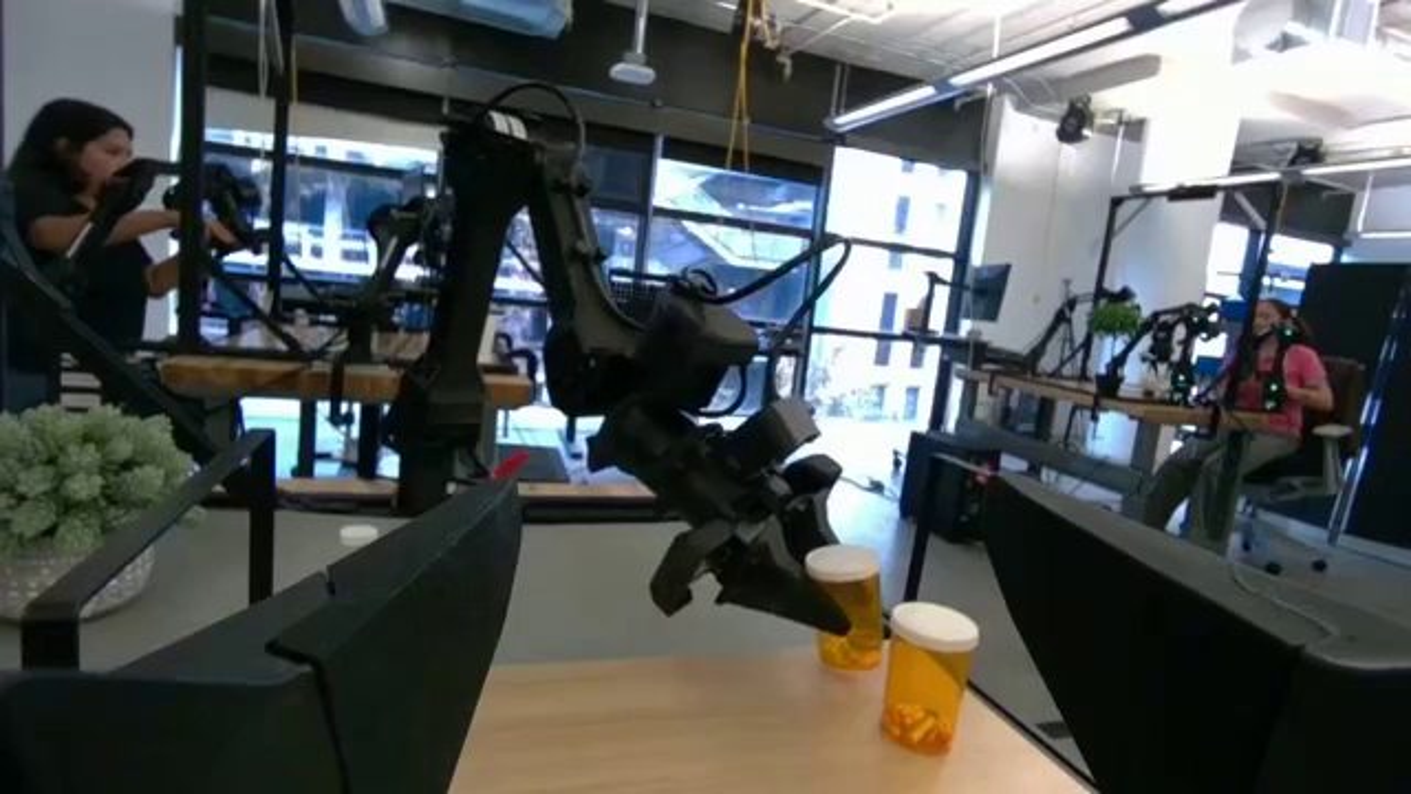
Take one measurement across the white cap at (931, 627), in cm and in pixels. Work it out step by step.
Real size: about 4.5 cm
Edges: (892, 619), (976, 636)
Size in the image = sqrt((976 - 892)^2 + (636 - 619)^2) = 86 px
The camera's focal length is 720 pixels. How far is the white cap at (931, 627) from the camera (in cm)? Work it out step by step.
Depth = focal length * real size / size in the image = 720 * 4.5 / 86 = 37.7 cm
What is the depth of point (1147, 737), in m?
0.075
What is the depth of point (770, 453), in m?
0.435
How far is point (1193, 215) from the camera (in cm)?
353.3
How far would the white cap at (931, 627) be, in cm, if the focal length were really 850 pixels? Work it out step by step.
Depth = focal length * real size / size in the image = 850 * 4.5 / 86 = 44.5 cm
